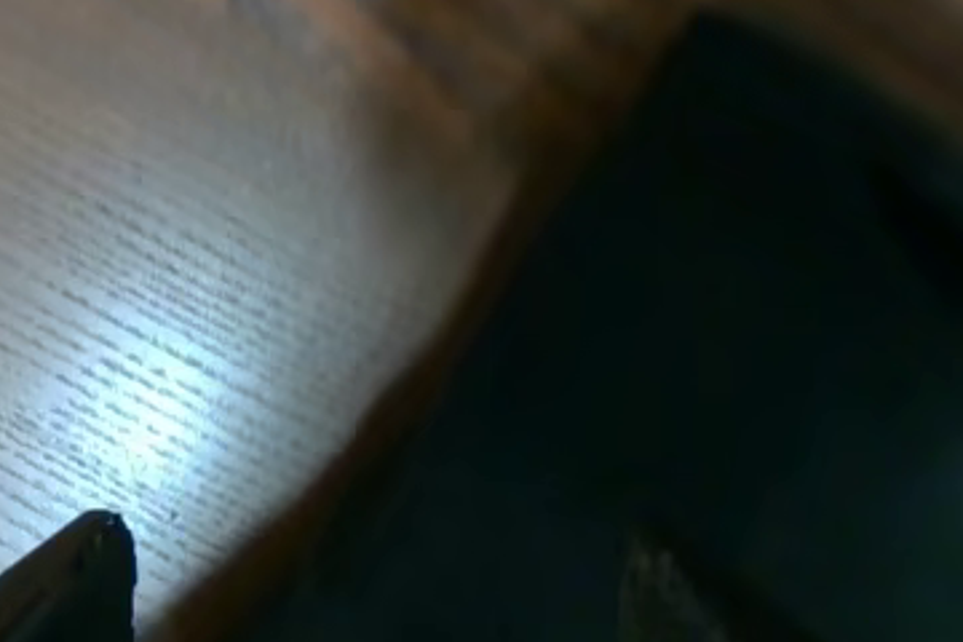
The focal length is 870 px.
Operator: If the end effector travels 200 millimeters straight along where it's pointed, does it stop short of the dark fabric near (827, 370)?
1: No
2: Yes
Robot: 1
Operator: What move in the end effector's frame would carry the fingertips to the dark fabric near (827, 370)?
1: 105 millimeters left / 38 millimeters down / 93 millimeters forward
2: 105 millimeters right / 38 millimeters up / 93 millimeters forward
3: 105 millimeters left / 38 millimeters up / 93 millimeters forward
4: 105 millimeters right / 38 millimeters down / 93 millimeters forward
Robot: 4
